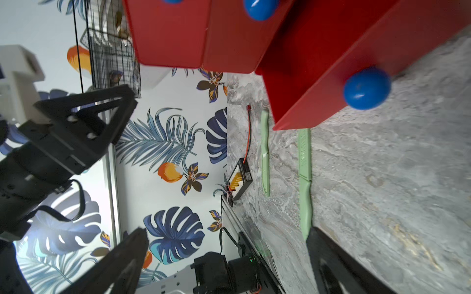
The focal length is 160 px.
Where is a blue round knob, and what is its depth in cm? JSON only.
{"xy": [367, 89], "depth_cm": 12.3}
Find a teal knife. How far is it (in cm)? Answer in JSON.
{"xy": [264, 120], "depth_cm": 34.2}
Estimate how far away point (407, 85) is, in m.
0.138
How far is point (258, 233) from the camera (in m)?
0.401
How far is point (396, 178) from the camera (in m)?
0.147
